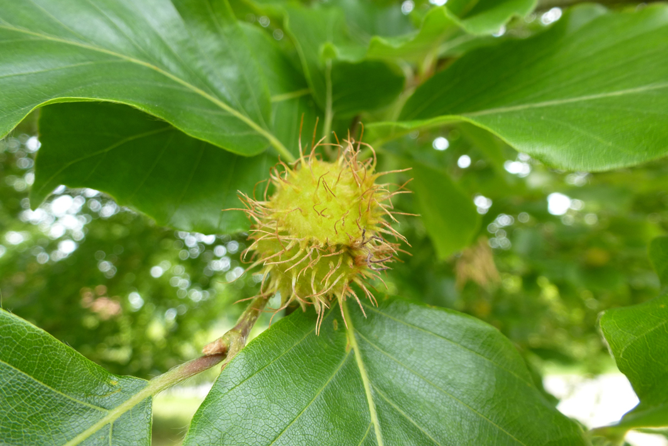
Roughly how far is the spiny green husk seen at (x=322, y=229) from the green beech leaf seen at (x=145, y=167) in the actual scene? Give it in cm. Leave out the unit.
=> 3.6
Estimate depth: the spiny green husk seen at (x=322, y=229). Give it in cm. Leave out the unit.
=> 7.3
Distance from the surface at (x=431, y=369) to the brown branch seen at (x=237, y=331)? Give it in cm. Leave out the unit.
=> 3.0
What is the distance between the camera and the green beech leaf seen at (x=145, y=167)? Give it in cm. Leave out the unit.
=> 8.8
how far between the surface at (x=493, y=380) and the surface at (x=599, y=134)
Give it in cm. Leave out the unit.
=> 4.0
